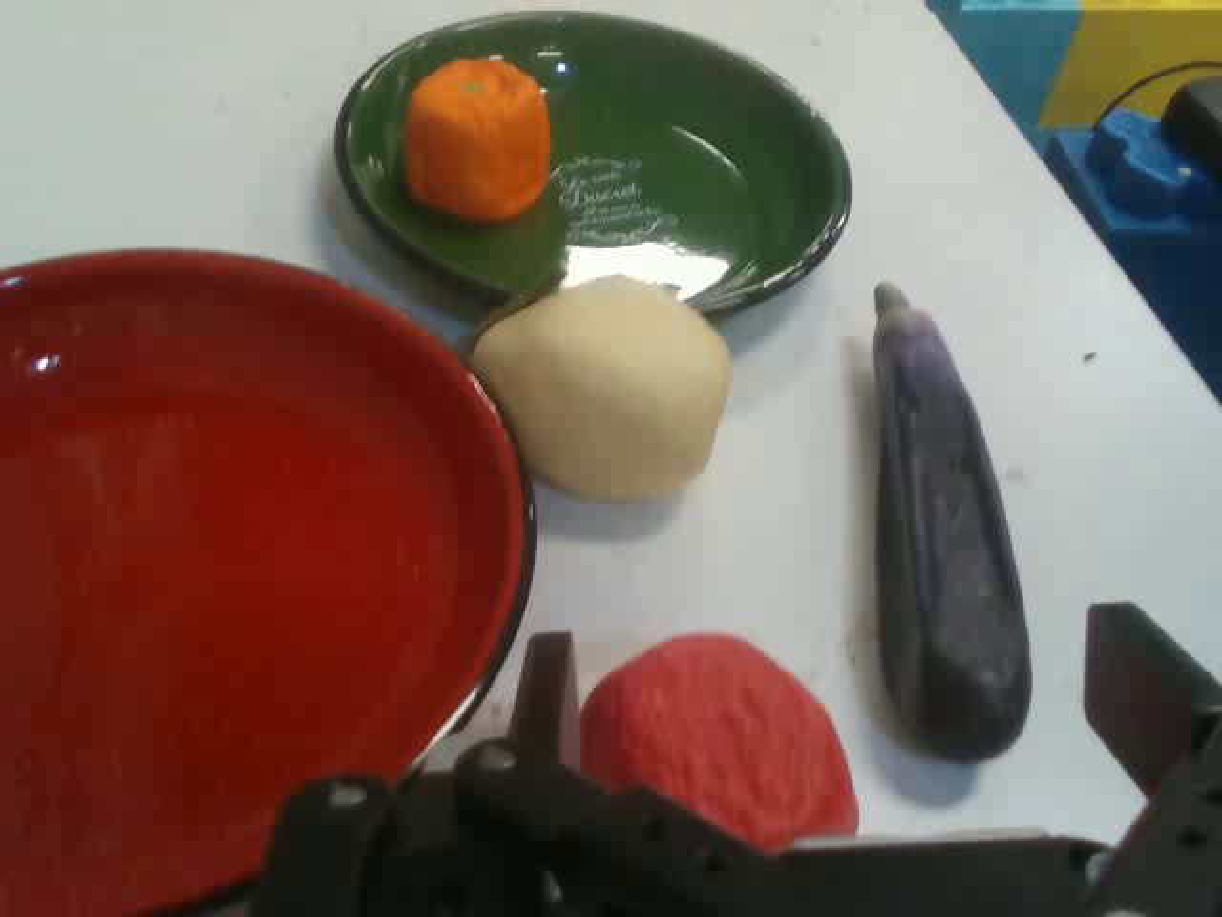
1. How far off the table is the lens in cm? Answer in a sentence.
It's 31.6 cm up.
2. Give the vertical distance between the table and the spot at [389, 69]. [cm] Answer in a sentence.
Its height is 2.9 cm.
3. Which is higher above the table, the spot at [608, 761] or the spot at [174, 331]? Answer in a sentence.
It's the spot at [608, 761].
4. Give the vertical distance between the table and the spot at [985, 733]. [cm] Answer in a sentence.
Its height is 2.7 cm.
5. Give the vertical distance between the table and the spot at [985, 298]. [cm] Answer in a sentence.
Its height is 0.0 cm.
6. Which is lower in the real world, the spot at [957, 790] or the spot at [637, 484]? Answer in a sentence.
The spot at [957, 790] is lower.
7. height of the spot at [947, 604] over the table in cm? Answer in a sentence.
Its height is 3.7 cm.
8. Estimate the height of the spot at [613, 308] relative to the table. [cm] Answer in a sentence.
Its height is 6.3 cm.
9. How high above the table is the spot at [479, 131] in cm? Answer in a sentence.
Its height is 4.4 cm.
